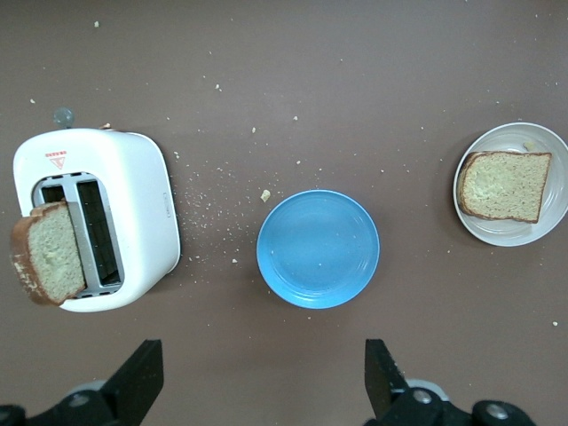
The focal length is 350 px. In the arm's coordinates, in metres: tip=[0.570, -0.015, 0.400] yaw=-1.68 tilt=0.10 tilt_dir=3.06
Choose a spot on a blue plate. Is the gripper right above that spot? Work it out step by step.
Blue plate: at (318, 248)
Where the gripper would land: (279, 209)
Error right in the image ≈ 0.062 m
Error up in the image ≈ -0.069 m
Image right, in the arm's axes = (cos(yaw), sin(yaw)) = (cos(-1.68), sin(-1.68)) = (-0.109, -0.994)
Image up, in the arm's axes = (-sin(yaw), cos(yaw)) = (0.994, -0.109)
Move = error right × image right + error up × image up = 0.062 × (-0.109, -0.994) + (-0.069) × (0.994, -0.109) = (-0.075, -0.054) m
Goal = tip + move = (0.570, -0.015) + (-0.075, -0.054) = (0.495, -0.069) m
Distance to move = √((-0.075)² + (-0.054)²) = 0.092 m
Lined up (within 0.02 m)? 0.092 ≥ 0.02, so no
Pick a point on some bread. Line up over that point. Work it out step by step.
Bread: at (46, 259)
Where the gripper would land: (279, 209)
Error right in the image ≈ -0.243 m
Error up in the image ≈ -0.016 m
Image right, in the arm's axes = (cos(yaw), sin(yaw)) = (cos(-1.68), sin(-1.68)) = (-0.109, -0.994)
Image up, in the arm's axes = (-sin(yaw), cos(yaw)) = (0.994, -0.109)
Move = error right × image right + error up × image up = -0.243 × (-0.109, -0.994) + (-0.016) × (0.994, -0.109) = (0.011, 0.243) m
Goal = tip + move = (0.570, -0.015) + (0.011, 0.243) = (0.581, 0.228) m
Distance to move = √(0.011² + 0.243²) = 0.243 m
Already lined up (within 0.02 m)? 0.243 ≥ 0.02, so no
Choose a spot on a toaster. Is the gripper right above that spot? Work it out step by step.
Toaster: at (109, 173)
Where the gripper would land: (279, 209)
Error right in the image ≈ -0.192 m
Error up in the image ≈ 0.071 m
Image right, in the arm's axes = (cos(yaw), sin(yaw)) = (cos(-1.68), sin(-1.68)) = (-0.109, -0.994)
Image up, in the arm's axes = (-sin(yaw), cos(yaw)) = (0.994, -0.109)
Move = error right × image right + error up × image up = -0.192 × (-0.109, -0.994) + 0.071 × (0.994, -0.109) = (0.092, 0.183) m
Goal = tip + move = (0.570, -0.015) + (0.092, 0.183) = (0.662, 0.168) m
Distance to move = √(0.092² + 0.183²) = 0.205 m
Lined up (within 0.02 m)? 0.205 ≥ 0.02, so no
